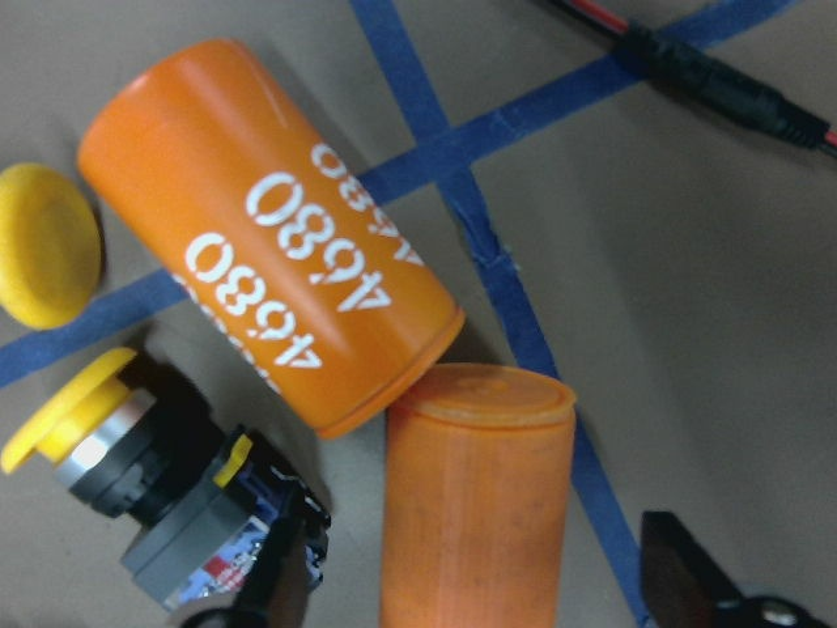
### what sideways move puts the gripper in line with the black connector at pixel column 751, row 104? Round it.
Looks like 7 cm right.

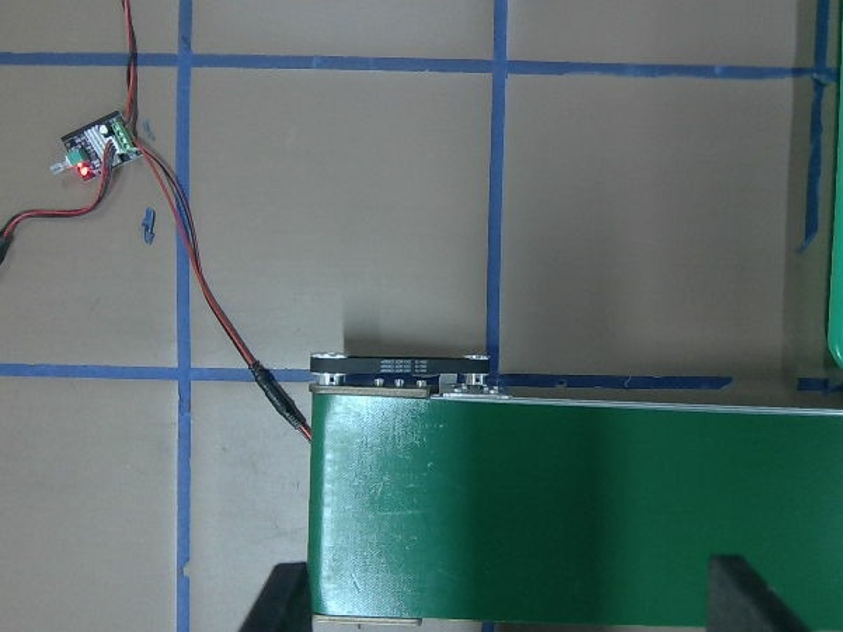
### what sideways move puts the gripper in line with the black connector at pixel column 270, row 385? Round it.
Looks like 16 cm left.

